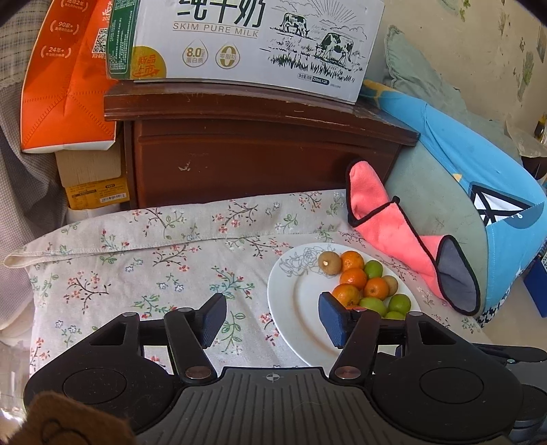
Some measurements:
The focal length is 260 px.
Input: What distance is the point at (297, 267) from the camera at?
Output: 30.4 centimetres
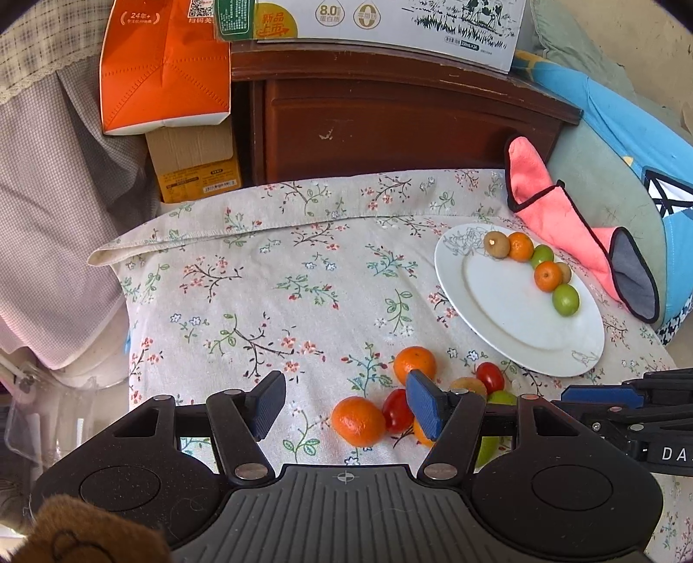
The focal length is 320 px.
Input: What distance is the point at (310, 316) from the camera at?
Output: 25.4 centimetres
